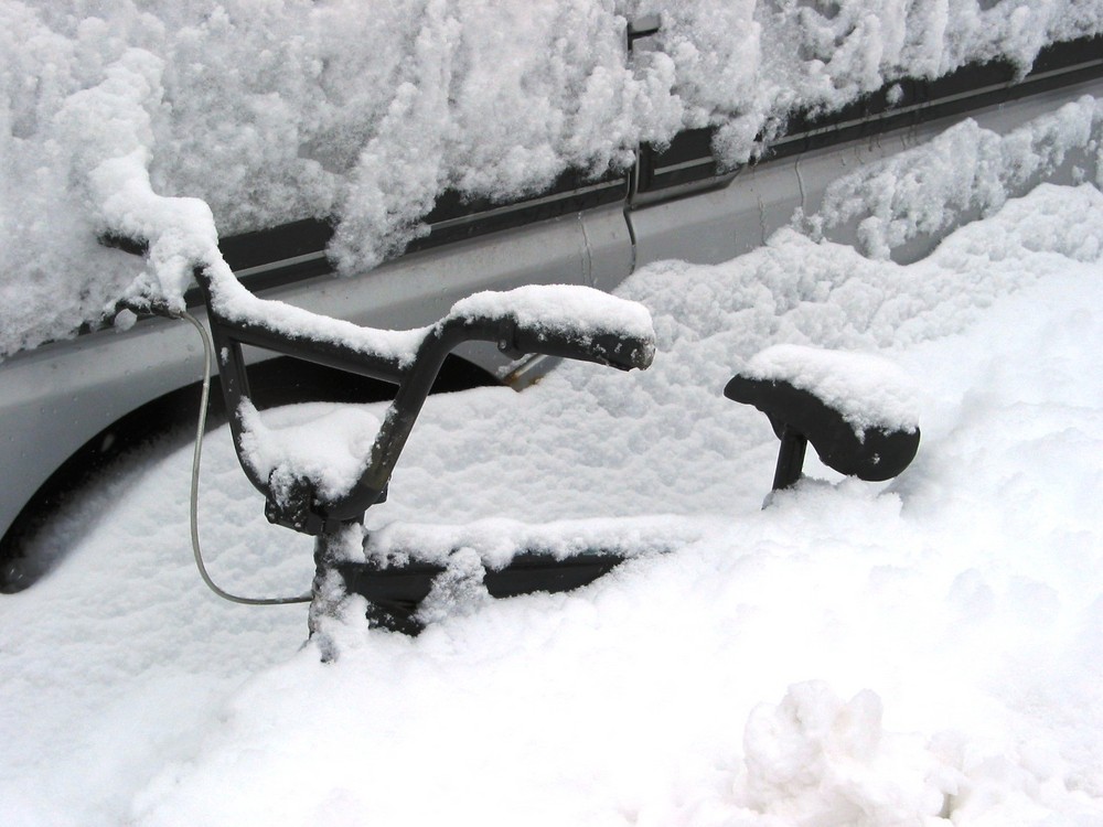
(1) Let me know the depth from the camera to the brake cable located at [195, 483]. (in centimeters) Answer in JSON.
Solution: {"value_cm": 163.4}
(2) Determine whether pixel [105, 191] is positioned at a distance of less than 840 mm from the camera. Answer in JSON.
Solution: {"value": false}
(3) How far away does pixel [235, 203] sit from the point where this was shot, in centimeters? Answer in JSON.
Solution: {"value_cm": 177.3}
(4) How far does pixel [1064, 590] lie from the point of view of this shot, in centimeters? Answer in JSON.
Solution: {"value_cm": 166.0}
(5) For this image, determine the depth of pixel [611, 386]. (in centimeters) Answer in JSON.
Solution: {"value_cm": 228.1}
